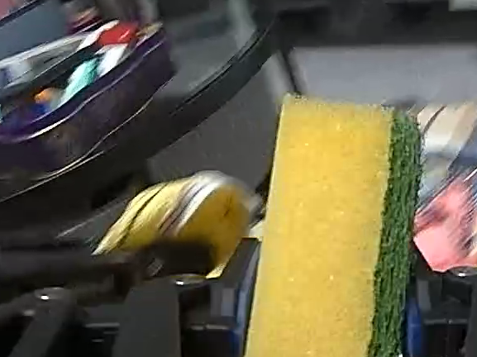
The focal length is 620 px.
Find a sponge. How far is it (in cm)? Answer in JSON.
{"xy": [328, 259], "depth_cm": 10.0}
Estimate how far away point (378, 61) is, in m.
1.717
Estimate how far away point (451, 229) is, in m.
0.375
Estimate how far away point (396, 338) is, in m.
0.099
